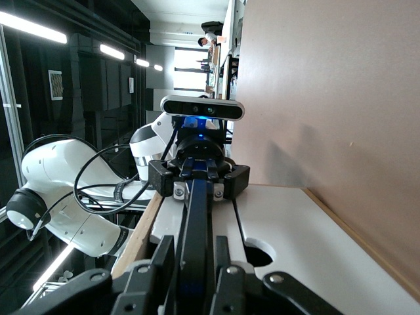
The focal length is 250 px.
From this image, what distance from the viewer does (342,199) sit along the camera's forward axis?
0.274 metres

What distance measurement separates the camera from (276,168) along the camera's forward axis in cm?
52.3

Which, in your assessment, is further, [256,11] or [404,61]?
[256,11]

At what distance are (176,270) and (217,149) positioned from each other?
17.0 cm

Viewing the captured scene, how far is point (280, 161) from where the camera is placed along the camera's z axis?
1.641 ft

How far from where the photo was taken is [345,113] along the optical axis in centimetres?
28.0

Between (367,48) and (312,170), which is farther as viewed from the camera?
(312,170)

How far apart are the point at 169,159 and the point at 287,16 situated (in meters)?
0.390

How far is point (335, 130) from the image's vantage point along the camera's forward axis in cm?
29.8

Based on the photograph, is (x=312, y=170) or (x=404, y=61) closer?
(x=404, y=61)

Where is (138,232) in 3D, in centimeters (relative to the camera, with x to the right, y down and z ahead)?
(-6.2, 6.3, 21.4)

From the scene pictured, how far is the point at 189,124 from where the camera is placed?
1.045ft

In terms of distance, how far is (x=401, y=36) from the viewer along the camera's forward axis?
0.204 metres

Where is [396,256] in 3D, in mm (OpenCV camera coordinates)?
(144, 76, 196)

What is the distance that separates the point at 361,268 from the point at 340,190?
0.361ft

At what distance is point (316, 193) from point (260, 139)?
0.364 metres

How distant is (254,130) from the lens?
2.511 ft
